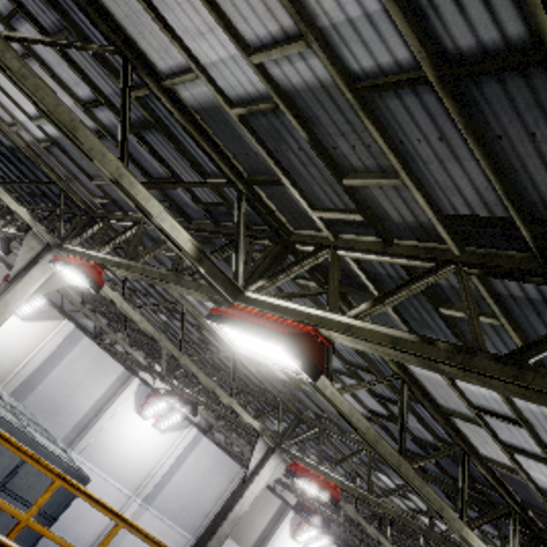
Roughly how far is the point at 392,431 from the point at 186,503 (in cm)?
2312

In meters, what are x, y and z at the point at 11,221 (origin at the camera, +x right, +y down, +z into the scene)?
(-7.19, -1.59, 19.62)

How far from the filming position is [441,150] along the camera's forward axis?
4.80m

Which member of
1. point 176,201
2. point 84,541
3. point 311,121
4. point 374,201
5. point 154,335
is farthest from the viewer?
point 84,541

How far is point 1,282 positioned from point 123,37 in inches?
931

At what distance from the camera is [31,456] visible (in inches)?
312

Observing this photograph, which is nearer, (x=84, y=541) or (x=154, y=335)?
(x=154, y=335)

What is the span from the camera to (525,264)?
5100 millimetres

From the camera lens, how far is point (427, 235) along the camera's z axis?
6004 mm

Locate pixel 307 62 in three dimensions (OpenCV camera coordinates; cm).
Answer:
(29, -169, 508)

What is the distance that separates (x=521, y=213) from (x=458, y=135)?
29.9 inches

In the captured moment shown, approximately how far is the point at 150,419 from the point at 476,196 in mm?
29282

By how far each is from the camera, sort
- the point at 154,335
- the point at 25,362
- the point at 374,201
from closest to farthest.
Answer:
1. the point at 374,201
2. the point at 154,335
3. the point at 25,362

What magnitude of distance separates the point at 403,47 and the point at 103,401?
29079 millimetres

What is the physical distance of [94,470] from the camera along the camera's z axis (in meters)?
31.4

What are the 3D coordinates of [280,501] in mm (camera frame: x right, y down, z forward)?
(694, 12073, 36919)

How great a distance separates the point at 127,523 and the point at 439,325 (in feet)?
14.7

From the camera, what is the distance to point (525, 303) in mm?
5785

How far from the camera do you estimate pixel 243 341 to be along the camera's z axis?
7.26 m

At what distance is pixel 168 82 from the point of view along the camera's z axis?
6924 mm

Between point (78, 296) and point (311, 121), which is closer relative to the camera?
point (311, 121)

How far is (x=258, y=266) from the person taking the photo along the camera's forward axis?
7983mm

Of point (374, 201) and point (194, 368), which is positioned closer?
point (374, 201)
